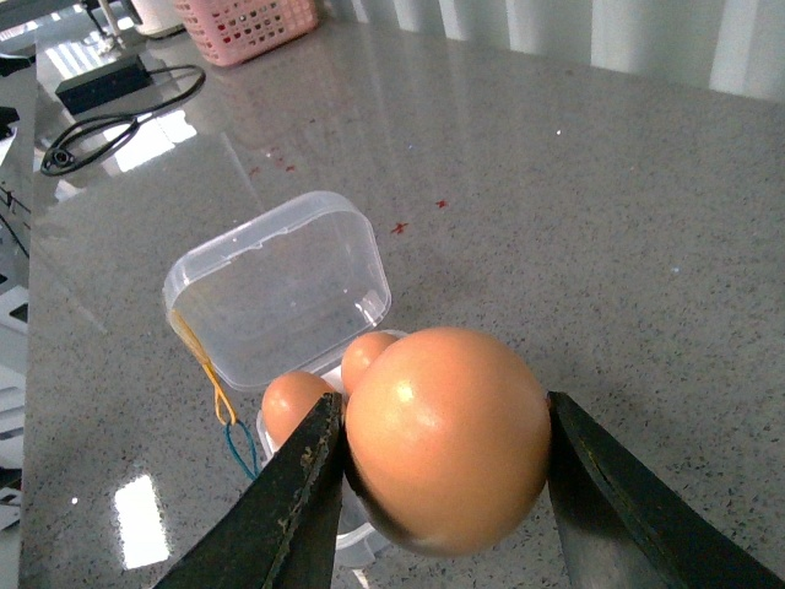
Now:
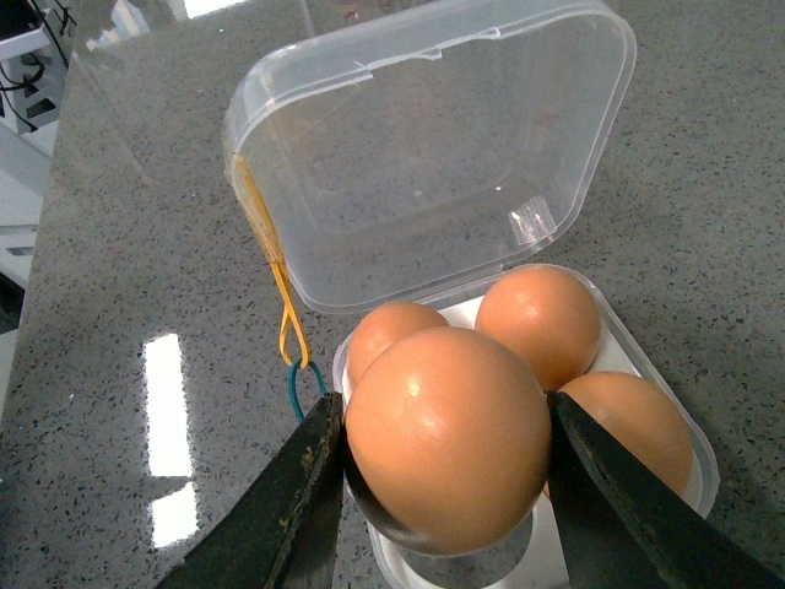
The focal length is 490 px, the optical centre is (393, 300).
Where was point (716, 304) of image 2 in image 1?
[509, 332]
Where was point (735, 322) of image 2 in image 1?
[520, 341]
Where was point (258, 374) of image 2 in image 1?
[213, 450]
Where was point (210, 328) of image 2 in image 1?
[174, 426]
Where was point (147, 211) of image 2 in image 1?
[114, 352]
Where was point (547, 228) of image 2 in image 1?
[379, 310]
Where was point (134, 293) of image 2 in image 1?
[113, 415]
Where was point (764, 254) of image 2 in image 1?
[536, 293]
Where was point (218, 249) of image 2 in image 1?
[174, 369]
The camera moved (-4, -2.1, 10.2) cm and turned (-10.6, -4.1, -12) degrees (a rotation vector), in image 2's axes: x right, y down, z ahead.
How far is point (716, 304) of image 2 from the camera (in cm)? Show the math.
Match in image 1: (509, 332)
Lens distortion: small
Without the rotation = (509, 332) rotated by (10.6, 4.1, 12) degrees = (547, 269)
Shift in x = 547 − 716 = -169 px
Pixels from centre = 547 − 393 = 154 px
Depth = (focal length × move right − pixels from centre × move ahead) ÷ shift = (490 × (-4) − 154 × 10.2) ÷ (-169) = (-1960 − 1570.8) ÷ (-169) = -3530.8 ÷ (-169) = 20.9 cm
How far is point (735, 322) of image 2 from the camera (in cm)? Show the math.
Match in image 1: (520, 341)
Lens distortion: small
Without the rotation = (520, 341) rotated by (10.6, 4.1, 12) degrees = (555, 280)
Shift in x = 555 − 735 = -180 px
Pixels from centre = 555 − 393 = 162 px
Depth = (focal length × move right − pixels from centre × move ahead) ÷ shift = (490 × (-4) − 162 × 10.2) ÷ (-180) = (-1960 − 1652.4) ÷ (-180) = -3612.4 ÷ (-180) = 20.1 cm
